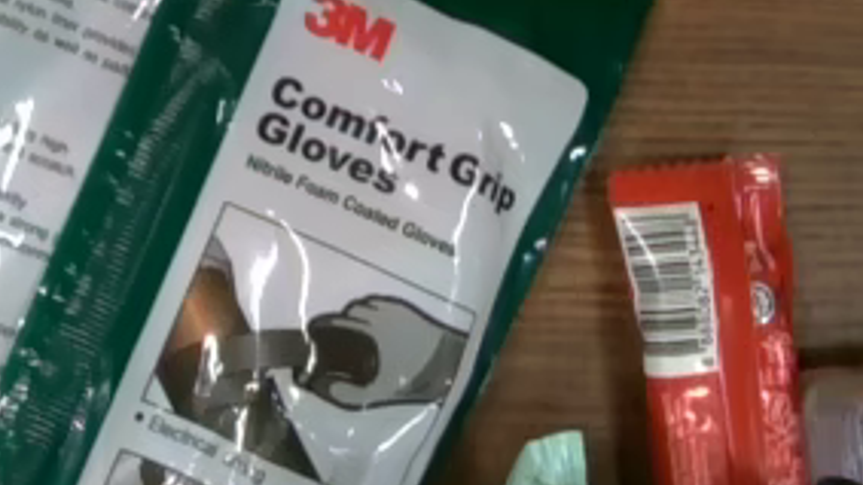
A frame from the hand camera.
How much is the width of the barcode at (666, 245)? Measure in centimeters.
1.5 cm

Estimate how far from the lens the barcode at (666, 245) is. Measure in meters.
0.187 m

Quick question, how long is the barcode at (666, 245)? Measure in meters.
0.031 m

